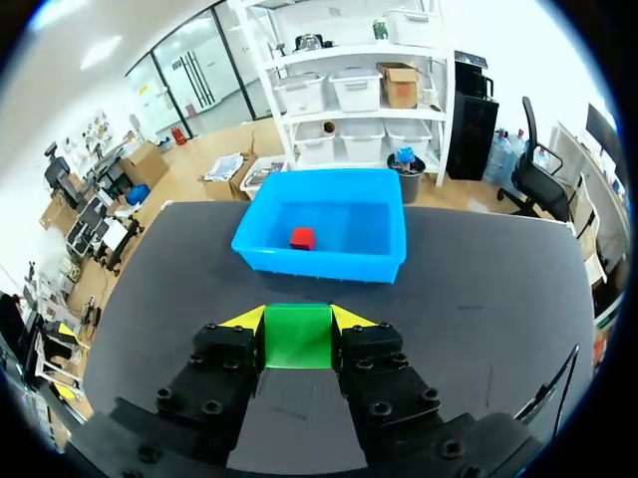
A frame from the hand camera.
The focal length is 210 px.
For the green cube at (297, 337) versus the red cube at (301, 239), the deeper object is the red cube.
